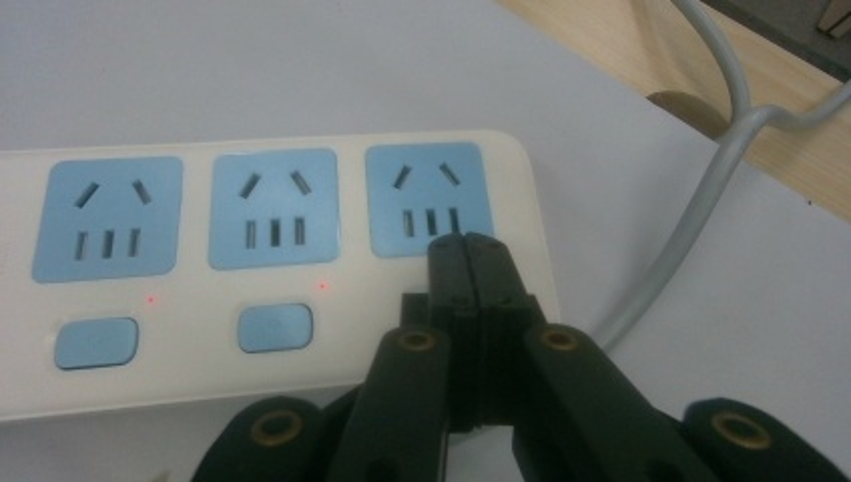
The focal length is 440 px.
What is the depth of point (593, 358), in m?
0.067
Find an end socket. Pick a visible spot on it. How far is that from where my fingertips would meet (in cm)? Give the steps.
Where the fingertips would meet: pixel (459, 266), depth ≈ 11.2 cm
End socket: pixel (430, 199), depth ≈ 12.4 cm
Forward = object depth - fingertip depth = 12.4 - 11.2 = 1.2 cm
Right of the fingertips ≈ -0.7 cm
Down from the fingertips ≈ -1.8 cm
Straight-line distance = √(forward² + right² + down²) = √(1.2² + (-0.7)² + (-1.8)²) = 2.3 cm
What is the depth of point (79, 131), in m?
0.154
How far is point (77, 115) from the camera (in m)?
0.156
